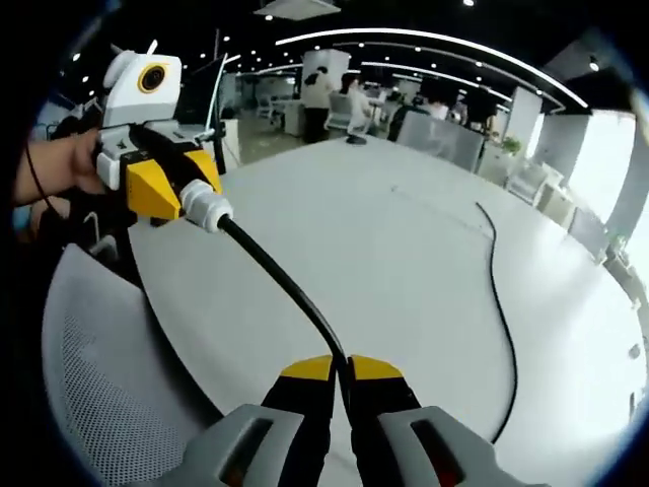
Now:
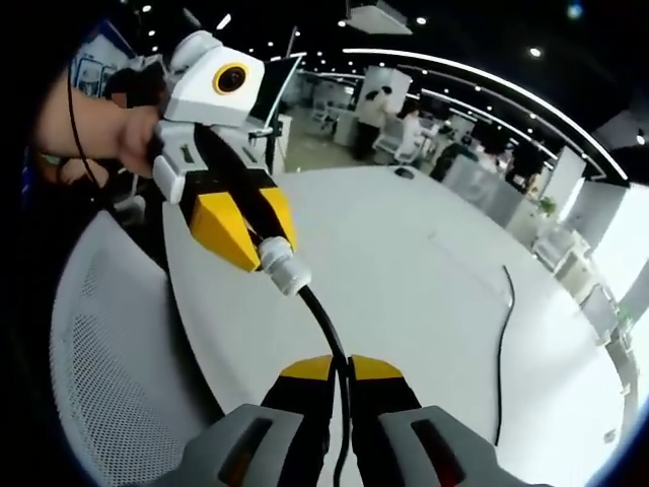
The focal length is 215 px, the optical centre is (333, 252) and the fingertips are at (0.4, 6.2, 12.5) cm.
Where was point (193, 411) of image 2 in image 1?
[187, 412]
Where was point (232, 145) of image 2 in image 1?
[163, 132]
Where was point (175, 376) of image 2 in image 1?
[167, 385]
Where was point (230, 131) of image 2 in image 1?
[161, 123]
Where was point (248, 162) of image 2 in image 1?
[176, 139]
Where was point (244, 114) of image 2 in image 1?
[172, 106]
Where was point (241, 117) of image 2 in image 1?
[169, 109]
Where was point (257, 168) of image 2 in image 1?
[183, 142]
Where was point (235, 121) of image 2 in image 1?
[165, 114]
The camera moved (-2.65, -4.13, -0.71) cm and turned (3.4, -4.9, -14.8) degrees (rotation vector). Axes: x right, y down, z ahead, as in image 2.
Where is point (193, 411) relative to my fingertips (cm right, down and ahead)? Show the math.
In image 1: (187, 412)
Lens distortion: too large to triangulate
Depth ~ 15.8 cm
Right of the camera ~ -16.6 cm
Down from the camera ~ 18.8 cm
From the fingertips = (right, down, depth) - fingertips = (-16.6, 18.8, 15.8) - (0.4, 6.2, 12.5) = (-17.0, 12.6, 3.3) cm
Between the fingers? no
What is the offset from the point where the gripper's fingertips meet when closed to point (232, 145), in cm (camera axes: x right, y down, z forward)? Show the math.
In image 1: (163, 132)
Lens distortion: too large to triangulate
Depth ~ 13.2 cm
Right of the camera ~ -7.5 cm
Down from the camera ~ -7.9 cm
From the fingertips = (right, down, depth) - fingertips = (-7.5, -7.9, 13.2) - (0.4, 6.2, 12.5) = (-7.9, -14.1, 0.7) cm
Between the fingers? no
